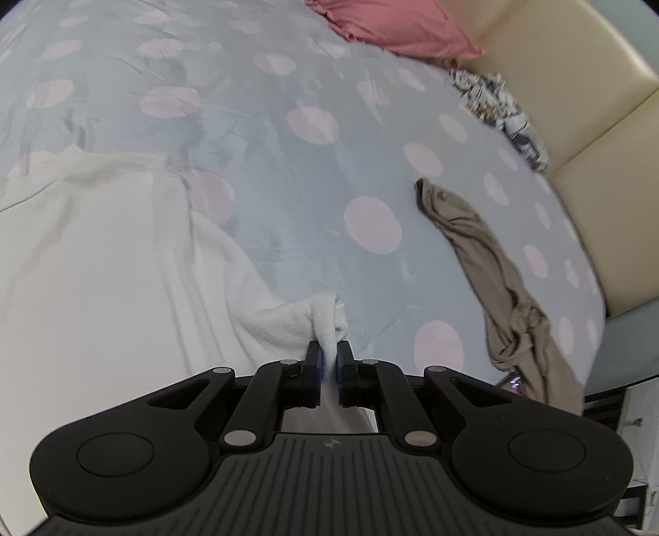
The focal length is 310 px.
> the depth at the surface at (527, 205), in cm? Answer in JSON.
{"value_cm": 55.1}
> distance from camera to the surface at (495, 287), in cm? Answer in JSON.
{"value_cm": 35.8}
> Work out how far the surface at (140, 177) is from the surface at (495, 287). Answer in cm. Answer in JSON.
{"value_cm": 41.9}
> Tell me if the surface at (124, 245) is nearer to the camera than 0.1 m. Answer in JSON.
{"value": false}
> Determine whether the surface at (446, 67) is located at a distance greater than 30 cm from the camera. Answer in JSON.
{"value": true}
